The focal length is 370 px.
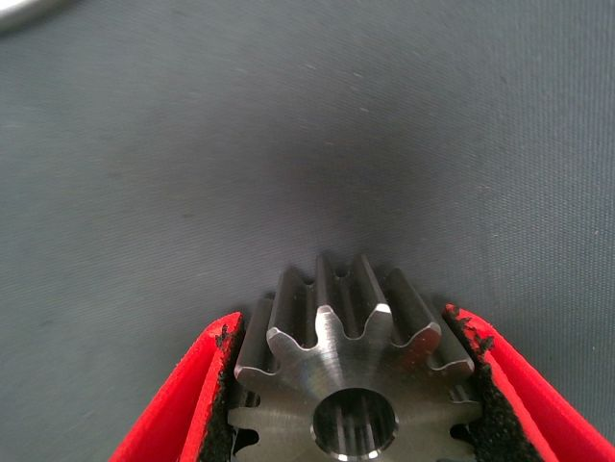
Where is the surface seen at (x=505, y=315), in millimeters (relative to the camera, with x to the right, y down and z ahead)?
(54, 25, 104)

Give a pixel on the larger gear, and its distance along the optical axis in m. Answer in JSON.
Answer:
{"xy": [326, 352], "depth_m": 0.069}

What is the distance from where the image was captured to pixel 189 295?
10.0 centimetres

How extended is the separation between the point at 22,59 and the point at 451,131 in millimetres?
100

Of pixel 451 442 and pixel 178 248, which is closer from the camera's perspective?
pixel 451 442

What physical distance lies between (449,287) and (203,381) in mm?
67

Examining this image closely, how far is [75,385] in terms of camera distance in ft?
0.351

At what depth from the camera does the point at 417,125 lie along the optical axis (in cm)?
9.1

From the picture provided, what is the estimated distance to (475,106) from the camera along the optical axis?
0.296 feet

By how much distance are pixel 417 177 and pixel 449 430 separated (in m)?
0.057

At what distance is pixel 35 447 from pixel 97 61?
11.5 centimetres

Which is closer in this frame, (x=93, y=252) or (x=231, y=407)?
(x=231, y=407)

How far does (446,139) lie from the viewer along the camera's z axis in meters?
0.092

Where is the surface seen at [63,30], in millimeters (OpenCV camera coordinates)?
(-55, -43, 81)

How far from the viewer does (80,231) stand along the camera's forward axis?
3.70 inches

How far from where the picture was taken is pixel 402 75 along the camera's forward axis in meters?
0.088

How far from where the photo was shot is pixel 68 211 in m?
0.092
